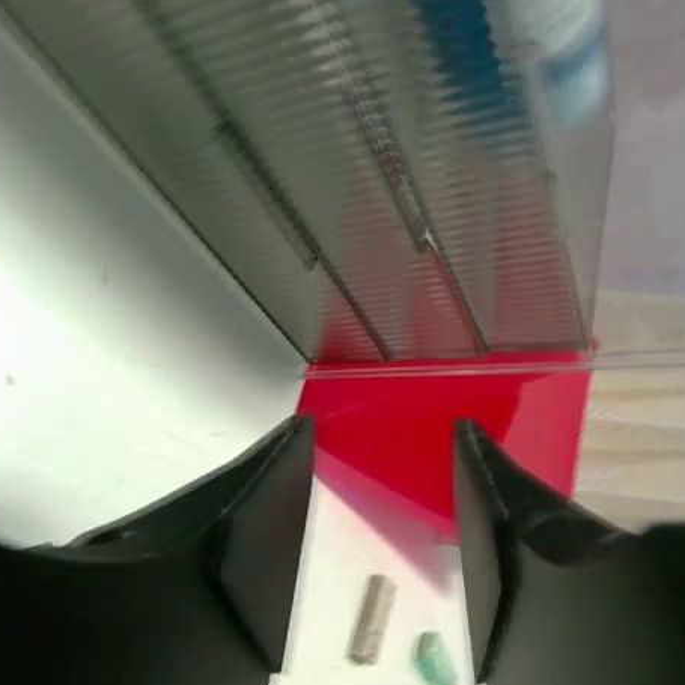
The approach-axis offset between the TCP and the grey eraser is 3.5 centimetres.
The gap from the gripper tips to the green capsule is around 41.1 centimetres.
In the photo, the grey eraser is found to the left of the gripper.
